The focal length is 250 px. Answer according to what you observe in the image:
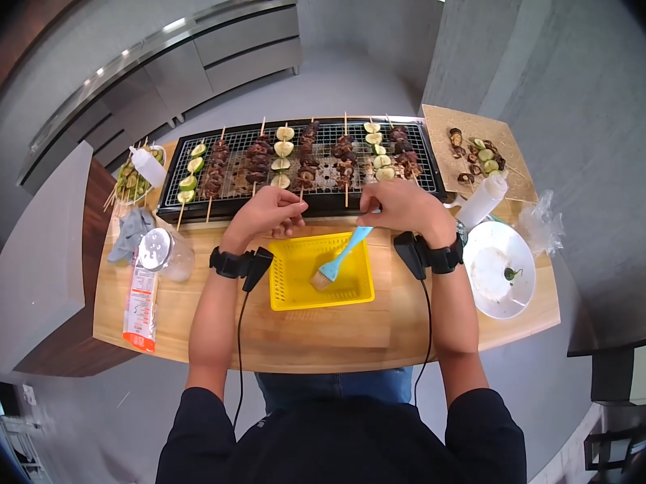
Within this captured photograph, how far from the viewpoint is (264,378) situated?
556 millimetres

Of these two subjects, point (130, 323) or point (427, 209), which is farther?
point (130, 323)

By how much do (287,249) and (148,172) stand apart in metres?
0.37

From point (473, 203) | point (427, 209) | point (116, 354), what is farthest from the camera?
point (116, 354)

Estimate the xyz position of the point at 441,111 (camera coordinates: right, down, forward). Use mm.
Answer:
(329, -361, 564)

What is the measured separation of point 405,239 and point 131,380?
1553 mm

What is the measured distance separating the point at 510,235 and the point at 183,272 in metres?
0.72

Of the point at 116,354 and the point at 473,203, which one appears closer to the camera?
the point at 473,203

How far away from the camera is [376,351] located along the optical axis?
1.310 feet

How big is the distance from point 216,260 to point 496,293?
0.52 metres

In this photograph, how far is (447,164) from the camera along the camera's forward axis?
0.50 metres

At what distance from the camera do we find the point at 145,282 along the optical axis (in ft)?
1.47

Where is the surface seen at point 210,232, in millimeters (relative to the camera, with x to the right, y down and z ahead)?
(-246, -20, 506)

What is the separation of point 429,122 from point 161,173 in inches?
26.58

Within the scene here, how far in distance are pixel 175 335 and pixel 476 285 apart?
61.6cm

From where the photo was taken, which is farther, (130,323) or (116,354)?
(116,354)

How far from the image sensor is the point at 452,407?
24.7 cm

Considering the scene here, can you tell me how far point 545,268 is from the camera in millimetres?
413

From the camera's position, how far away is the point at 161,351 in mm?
410

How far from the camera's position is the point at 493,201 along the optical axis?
1.172ft

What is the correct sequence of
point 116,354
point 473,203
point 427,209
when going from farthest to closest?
1. point 116,354
2. point 473,203
3. point 427,209

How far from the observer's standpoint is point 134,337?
403 millimetres

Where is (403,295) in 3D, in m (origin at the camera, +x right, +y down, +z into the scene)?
(0.144, 0.095, 0.422)
